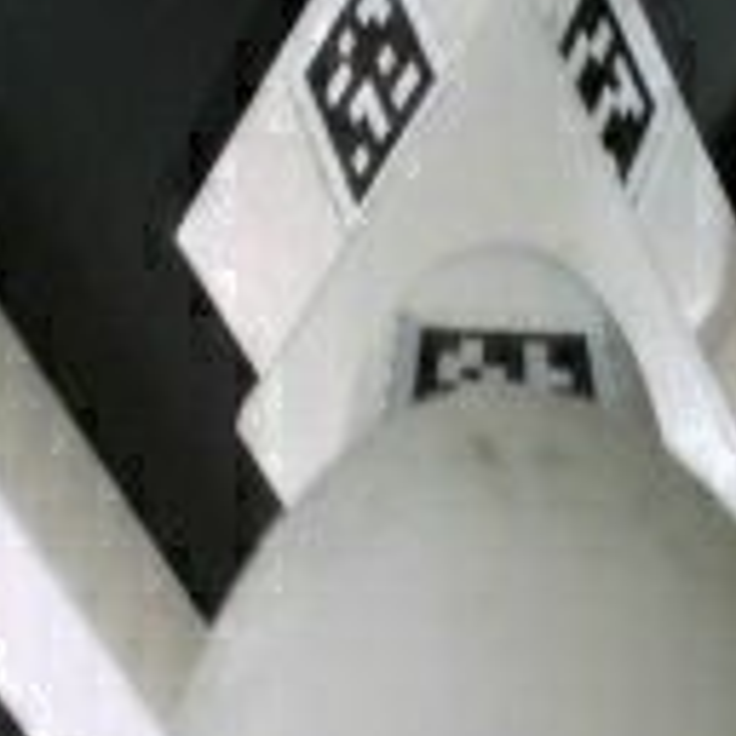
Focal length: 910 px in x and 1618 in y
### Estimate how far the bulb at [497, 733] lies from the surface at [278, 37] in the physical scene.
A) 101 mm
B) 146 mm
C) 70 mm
B)

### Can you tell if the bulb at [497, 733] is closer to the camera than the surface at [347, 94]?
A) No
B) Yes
B)

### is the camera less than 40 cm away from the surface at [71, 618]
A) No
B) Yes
B)

